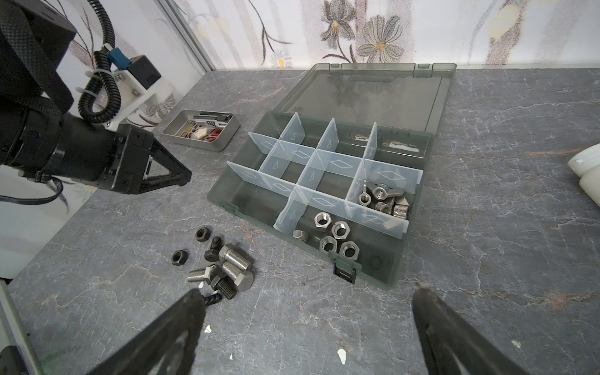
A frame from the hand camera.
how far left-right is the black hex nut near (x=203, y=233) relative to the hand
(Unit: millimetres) 179 mm to the left
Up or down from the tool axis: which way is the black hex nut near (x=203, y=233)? down
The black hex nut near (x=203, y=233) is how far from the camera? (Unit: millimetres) approximately 368 mm
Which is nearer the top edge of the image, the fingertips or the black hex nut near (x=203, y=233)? the black hex nut near (x=203, y=233)
